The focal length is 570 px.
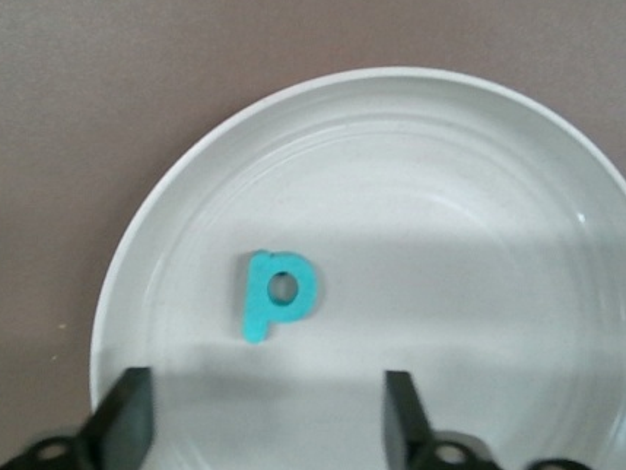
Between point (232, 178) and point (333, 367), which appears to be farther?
point (333, 367)

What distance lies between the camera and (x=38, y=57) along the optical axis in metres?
0.19

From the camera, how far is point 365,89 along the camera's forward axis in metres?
0.18

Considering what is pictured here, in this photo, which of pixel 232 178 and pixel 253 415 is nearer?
pixel 232 178

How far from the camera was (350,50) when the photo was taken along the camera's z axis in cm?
19.6

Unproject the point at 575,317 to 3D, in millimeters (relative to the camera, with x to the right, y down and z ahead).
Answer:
(97, 30, 211)

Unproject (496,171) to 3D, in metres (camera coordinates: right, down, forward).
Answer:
(0.065, -0.022, 0.198)

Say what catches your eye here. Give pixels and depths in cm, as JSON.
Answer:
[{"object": "plate", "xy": [495, 279], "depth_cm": 20.9}]

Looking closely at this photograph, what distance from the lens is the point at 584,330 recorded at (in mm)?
211

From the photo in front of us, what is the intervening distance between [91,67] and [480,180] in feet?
0.46

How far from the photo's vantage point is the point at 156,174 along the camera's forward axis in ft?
0.64

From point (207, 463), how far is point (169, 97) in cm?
13.1

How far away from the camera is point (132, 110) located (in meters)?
0.19

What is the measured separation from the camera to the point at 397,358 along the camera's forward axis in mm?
211

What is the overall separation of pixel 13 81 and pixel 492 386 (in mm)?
203

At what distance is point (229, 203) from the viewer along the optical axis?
191mm

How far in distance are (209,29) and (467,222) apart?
0.374ft
